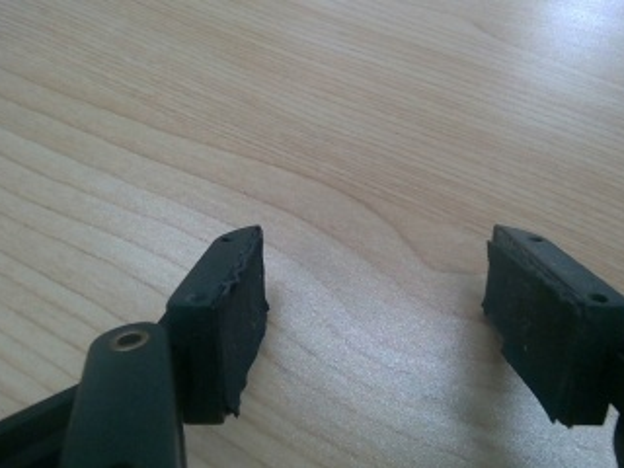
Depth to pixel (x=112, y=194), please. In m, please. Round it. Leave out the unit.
0.13
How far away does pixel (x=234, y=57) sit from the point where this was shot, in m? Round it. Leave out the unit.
0.16
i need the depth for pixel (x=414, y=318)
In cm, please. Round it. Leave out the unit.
11
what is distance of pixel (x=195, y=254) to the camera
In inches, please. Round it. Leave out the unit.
5
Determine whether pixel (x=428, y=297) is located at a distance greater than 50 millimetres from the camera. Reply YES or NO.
YES
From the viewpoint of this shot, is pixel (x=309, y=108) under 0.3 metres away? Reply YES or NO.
YES
